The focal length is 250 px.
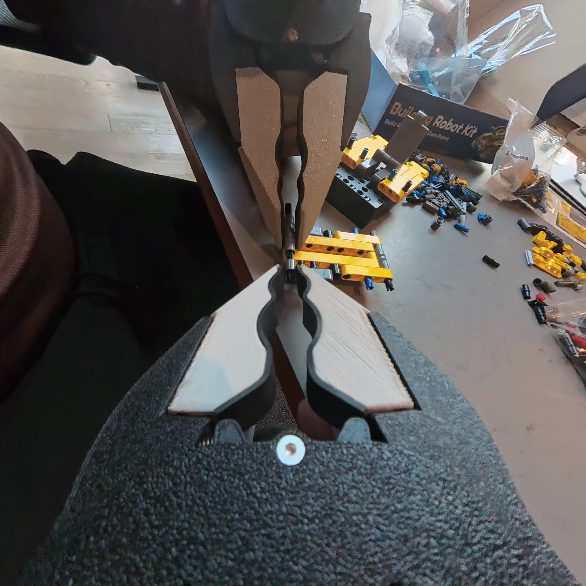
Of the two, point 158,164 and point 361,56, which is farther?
point 158,164

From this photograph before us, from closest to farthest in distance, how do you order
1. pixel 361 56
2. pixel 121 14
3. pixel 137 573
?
pixel 137 573 → pixel 361 56 → pixel 121 14

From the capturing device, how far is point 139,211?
291 mm

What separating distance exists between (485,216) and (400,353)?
0.309 meters

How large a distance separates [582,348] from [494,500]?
267mm

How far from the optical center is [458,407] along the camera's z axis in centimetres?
6.4

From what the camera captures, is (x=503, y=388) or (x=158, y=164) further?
(x=158, y=164)

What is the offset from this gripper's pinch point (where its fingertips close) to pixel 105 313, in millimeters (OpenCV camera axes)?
(-172, 33, 73)

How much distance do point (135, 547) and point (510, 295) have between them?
30.5 cm

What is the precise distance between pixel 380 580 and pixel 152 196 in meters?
0.370

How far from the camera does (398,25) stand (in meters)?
0.293

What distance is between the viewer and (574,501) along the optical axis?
0.144 m

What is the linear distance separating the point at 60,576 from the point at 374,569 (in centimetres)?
4.7

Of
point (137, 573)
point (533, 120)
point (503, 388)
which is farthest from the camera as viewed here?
point (533, 120)

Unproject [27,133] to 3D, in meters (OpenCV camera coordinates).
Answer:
(-1.111, -0.666, 1.028)

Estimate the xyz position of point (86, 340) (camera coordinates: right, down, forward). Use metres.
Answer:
(-0.170, 0.039, 0.202)

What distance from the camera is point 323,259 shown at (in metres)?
0.166

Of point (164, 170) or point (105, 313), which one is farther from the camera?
point (164, 170)

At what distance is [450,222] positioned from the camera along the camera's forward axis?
274 millimetres

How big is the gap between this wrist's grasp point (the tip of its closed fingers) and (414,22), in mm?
423

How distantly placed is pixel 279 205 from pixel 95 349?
0.191 m

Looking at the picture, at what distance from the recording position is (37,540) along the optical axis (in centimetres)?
12.9

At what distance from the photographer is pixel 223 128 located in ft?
0.793

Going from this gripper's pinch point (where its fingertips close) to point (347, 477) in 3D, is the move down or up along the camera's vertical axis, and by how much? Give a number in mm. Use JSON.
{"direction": "down", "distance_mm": 50}

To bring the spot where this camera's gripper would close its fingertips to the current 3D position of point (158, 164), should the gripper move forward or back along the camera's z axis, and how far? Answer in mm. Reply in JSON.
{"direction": "forward", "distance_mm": 1003}

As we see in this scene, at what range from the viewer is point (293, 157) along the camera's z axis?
0.814ft

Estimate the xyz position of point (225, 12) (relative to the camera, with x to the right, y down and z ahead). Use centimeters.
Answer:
(-3.7, -15.1, 13.2)
